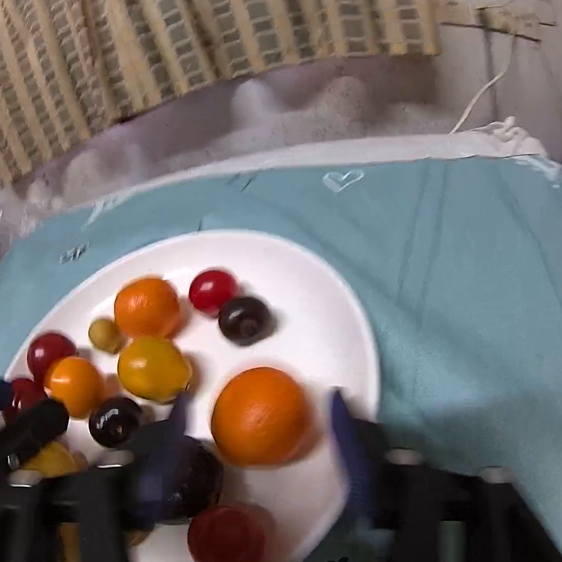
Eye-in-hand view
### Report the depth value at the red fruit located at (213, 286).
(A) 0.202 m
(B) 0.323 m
A

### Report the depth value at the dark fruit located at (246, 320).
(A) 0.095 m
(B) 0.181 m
B

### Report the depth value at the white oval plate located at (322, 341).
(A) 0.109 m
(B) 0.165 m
B

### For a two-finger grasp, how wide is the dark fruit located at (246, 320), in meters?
0.030 m

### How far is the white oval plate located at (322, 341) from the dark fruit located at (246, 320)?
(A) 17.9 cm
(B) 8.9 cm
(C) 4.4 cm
C

